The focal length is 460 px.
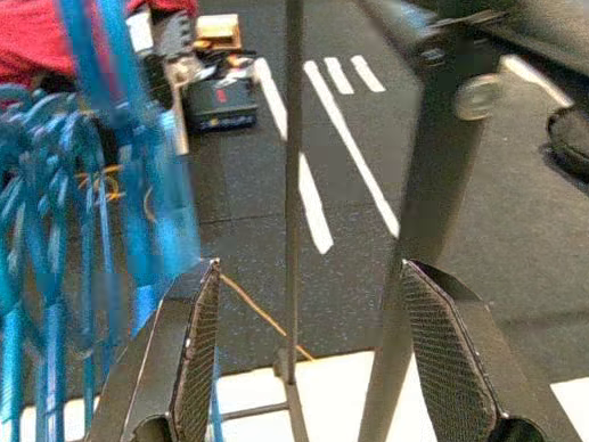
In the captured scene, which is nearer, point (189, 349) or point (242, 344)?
point (189, 349)

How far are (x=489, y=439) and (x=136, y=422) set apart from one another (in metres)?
0.053

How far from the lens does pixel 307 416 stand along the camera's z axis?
871 millimetres

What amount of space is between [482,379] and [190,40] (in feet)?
3.768

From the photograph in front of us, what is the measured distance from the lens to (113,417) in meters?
0.066

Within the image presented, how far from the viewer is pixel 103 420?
0.066 metres

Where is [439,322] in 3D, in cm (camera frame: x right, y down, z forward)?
(2.8, 2.0, 8.9)

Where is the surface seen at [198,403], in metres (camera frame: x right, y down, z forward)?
(-0.017, 0.032, 0.080)

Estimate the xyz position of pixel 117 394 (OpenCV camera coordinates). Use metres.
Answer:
(-0.027, 0.027, 0.070)

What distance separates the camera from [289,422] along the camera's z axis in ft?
2.724

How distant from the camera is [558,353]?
1.003 m

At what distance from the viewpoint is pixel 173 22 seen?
1102 mm

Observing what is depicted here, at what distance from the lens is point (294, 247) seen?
620 millimetres

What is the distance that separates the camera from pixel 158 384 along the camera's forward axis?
0.234 feet

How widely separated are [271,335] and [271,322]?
30mm

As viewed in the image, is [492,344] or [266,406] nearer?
[492,344]

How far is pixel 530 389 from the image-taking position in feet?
0.234

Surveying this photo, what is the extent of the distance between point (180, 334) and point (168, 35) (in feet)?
3.701

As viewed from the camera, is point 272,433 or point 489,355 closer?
point 489,355

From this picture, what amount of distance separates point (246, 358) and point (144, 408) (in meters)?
0.894
